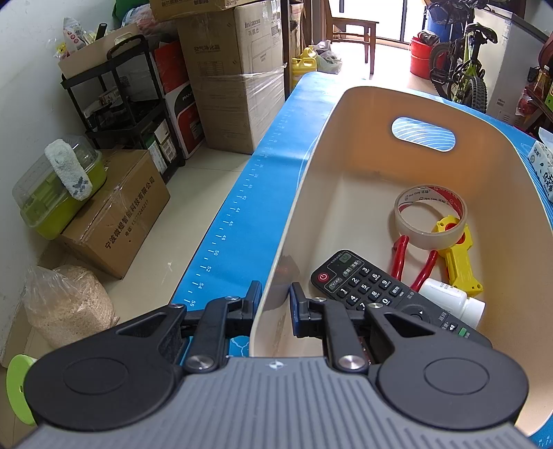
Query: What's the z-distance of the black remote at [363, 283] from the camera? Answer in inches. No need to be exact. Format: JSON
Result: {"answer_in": 8}
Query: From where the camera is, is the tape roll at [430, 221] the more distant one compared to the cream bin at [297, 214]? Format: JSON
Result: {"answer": true}
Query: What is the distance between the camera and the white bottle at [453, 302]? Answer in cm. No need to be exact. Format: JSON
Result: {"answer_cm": 16}
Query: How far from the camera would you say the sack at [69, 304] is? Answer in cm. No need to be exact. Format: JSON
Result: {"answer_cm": 51}
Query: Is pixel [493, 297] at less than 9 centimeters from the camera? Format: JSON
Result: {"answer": false}
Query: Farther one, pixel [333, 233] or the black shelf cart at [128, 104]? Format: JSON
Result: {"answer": "black shelf cart at [128, 104]"}
